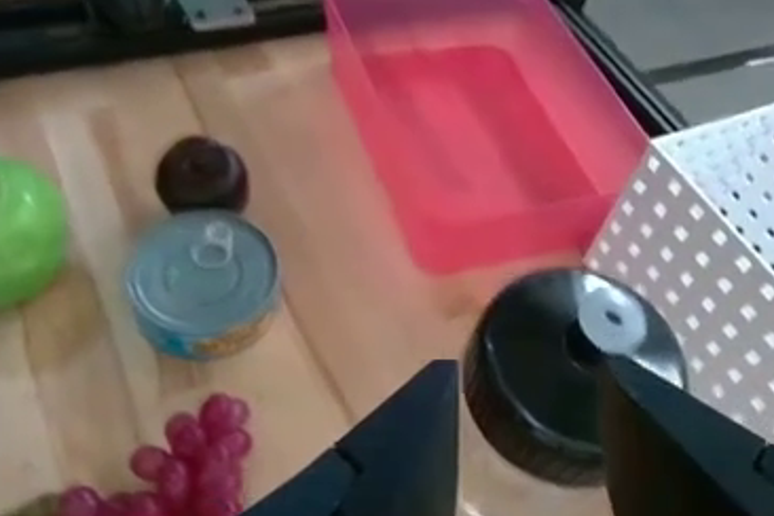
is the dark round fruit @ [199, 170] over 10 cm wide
No.
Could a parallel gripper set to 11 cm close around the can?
Yes.
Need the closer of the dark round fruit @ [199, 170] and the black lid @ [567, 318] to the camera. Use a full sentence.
Of the dark round fruit @ [199, 170] and the black lid @ [567, 318], nearest the camera position is the black lid.
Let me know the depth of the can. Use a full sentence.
Looking through the camera, the can is about 38.7 cm away.
